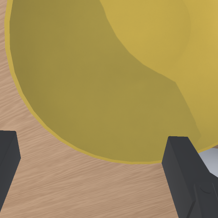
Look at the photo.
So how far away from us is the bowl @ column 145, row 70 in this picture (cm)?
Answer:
Around 21.3 cm.
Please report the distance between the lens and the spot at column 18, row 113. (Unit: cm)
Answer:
It's 23.4 cm away.
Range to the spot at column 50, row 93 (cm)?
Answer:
19.0 cm.
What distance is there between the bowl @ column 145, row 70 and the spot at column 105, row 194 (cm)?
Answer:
Close to 17.7 cm.
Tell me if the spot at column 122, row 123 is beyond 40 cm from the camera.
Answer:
No.
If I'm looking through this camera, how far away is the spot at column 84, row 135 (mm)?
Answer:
It's 204 mm away.
